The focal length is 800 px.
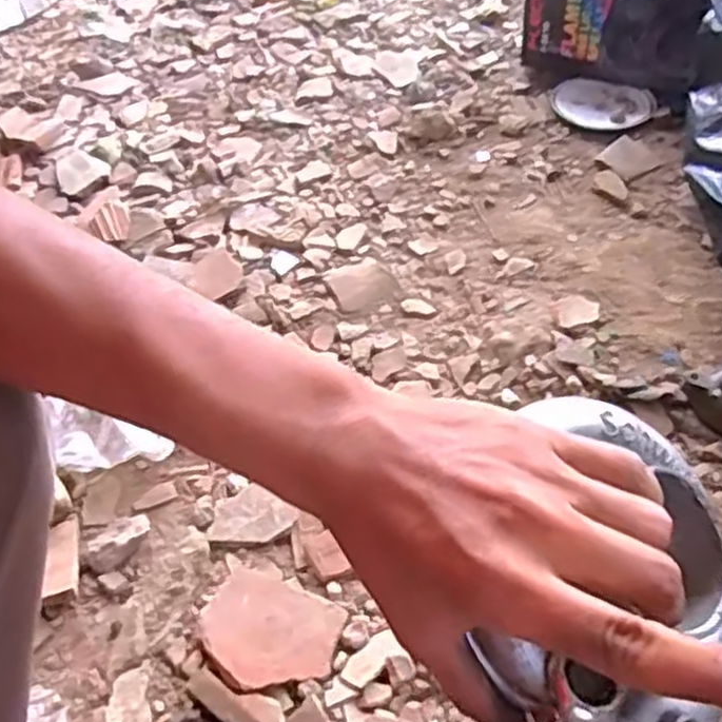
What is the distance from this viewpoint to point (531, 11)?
1104 millimetres

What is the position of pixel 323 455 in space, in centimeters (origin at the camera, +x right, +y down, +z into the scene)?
(-1.4, 3.3, 28.5)

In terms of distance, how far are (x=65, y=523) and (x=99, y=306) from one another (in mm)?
486

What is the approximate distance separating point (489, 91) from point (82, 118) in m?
0.604

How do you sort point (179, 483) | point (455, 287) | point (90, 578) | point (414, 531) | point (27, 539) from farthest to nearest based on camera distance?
point (455, 287), point (179, 483), point (90, 578), point (27, 539), point (414, 531)

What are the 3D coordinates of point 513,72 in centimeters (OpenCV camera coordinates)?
(23.2, -43.8, 118.2)

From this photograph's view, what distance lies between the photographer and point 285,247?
3.130 feet

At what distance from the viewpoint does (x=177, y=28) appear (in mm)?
1317

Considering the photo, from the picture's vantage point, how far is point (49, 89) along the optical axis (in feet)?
3.993

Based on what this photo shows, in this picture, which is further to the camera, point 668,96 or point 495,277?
point 668,96

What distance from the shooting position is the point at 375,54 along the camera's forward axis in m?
1.225

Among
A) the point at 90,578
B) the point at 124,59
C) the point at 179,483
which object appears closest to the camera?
the point at 90,578

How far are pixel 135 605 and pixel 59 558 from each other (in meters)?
0.078

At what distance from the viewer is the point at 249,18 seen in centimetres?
131.8

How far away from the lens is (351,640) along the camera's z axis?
0.664 m

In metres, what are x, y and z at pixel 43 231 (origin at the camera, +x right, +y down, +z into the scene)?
(-0.121, -0.050, 0.297)

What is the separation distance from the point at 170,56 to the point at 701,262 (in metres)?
0.865

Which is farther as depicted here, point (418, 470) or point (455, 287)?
point (455, 287)

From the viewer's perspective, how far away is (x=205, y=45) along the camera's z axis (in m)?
1.260

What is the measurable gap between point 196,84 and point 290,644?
0.866 meters

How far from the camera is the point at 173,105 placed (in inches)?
45.50

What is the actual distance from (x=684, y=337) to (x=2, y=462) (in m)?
0.730

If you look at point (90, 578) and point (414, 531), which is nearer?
point (414, 531)
